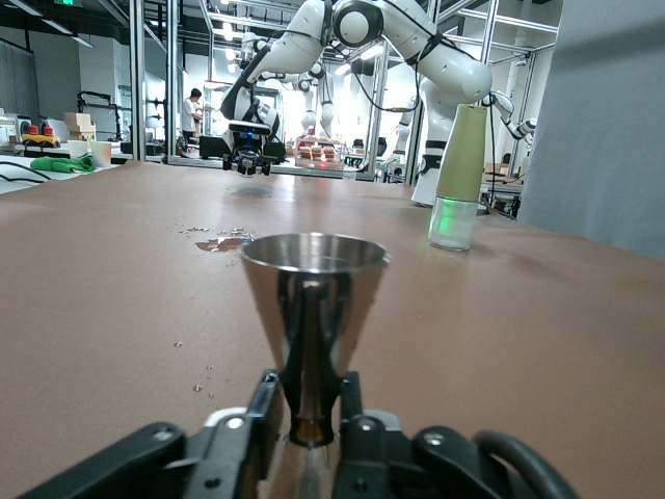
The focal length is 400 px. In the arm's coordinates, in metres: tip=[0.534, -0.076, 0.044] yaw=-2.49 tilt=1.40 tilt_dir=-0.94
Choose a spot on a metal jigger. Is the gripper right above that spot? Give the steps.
Metal jigger: at (314, 292)
Where the gripper would land: (310, 406)
Gap right in the picture ≈ 0.000 m
Gap up in the picture ≈ -0.045 m (measured parallel to the ground, though from here the point appears above the landing spot)
Picture right, in the arm's axes = (cos(yaw), sin(yaw)) = (cos(-2.49), sin(-2.49)) = (-0.795, -0.606)
Picture up, in the arm's axes = (-sin(yaw), cos(yaw)) = (0.606, -0.795)
Move = gap right · picture right + gap up · picture up = 0.000 · (-0.795, -0.606) + (-0.045) · (0.606, -0.795) = (-0.027, 0.036) m
Target = tip + move = (0.534, -0.076) + (-0.027, 0.036) = (0.507, -0.040) m
Length of the move = √((-0.027)² + 0.036²) = 0.045 m
Lined up (within 0.02 m)? 0.045 ≥ 0.02, so no
